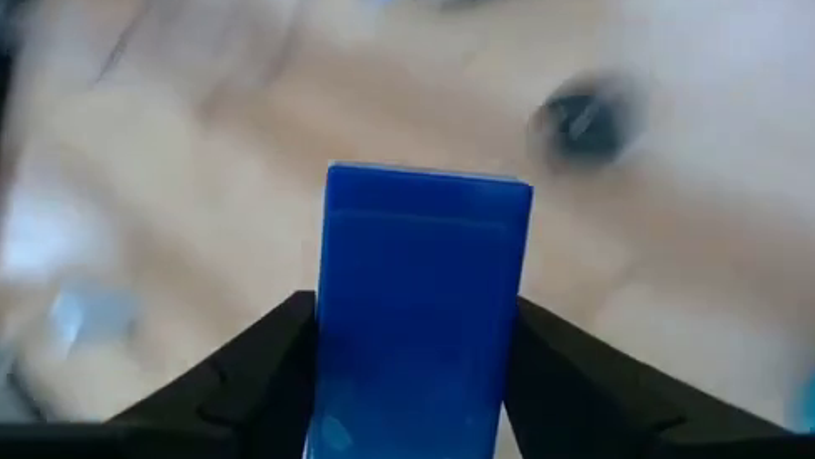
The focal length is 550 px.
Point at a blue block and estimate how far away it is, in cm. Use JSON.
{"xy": [424, 247], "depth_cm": 9.1}
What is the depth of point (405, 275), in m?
0.092
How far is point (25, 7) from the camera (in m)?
0.484
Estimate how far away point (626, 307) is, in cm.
21.8
